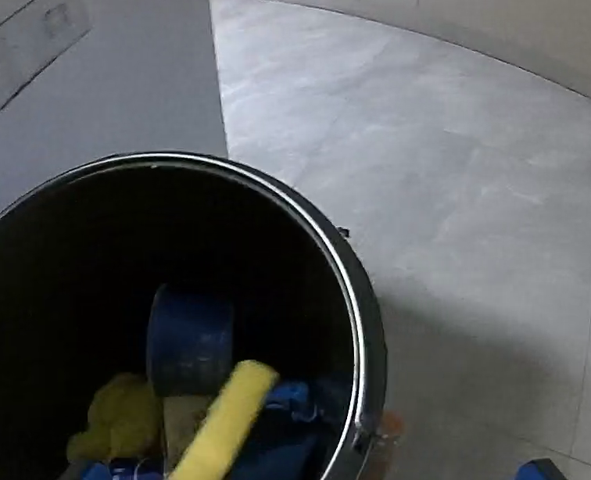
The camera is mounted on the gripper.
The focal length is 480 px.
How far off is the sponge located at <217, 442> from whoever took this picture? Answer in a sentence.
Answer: I'd estimate 225 millimetres.
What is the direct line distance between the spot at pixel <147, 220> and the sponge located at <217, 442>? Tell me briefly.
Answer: About 143 millimetres.
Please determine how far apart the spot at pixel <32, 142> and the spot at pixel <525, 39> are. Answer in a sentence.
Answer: My estimate is 1557 millimetres.
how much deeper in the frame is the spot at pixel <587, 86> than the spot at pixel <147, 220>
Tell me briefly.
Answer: Approximately 1130 millimetres.
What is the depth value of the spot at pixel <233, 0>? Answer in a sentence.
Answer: It's roughly 1771 millimetres from the lens.
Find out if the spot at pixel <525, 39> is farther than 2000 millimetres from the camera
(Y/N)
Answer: N.
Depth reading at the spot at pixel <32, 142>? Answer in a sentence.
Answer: That's 432 millimetres.
